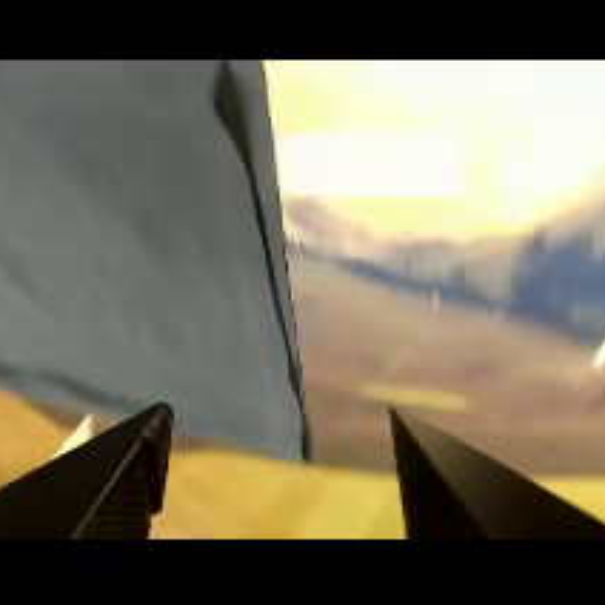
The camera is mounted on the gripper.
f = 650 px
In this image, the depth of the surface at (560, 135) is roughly 25 cm.
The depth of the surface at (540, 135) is 25 cm.
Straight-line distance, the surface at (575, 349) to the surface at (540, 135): 8 cm.
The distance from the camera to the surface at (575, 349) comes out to 27 cm.
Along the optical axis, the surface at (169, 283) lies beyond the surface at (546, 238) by 9 cm.
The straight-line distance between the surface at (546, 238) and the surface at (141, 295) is 21 cm.
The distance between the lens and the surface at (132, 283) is 36 cm.
